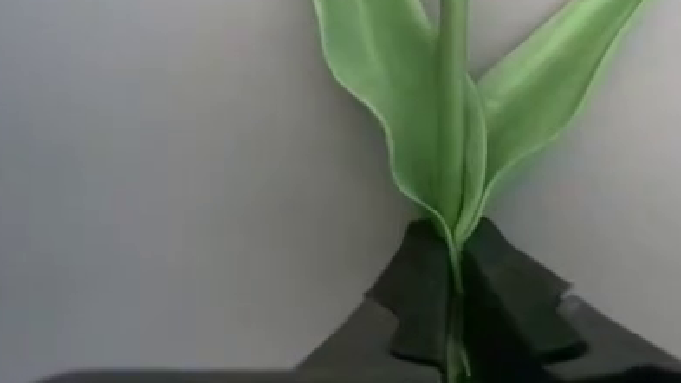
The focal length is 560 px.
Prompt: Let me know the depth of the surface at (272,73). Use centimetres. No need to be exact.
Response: 10 cm.

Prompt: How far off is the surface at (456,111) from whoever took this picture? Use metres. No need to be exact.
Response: 0.10 m.

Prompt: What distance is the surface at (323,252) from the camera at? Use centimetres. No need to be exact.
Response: 11 cm.

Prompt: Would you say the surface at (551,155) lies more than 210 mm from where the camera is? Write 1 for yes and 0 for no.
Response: 0

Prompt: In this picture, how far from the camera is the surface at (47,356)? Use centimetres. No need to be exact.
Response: 12 cm.

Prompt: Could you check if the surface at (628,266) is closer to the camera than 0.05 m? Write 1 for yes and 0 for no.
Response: 0

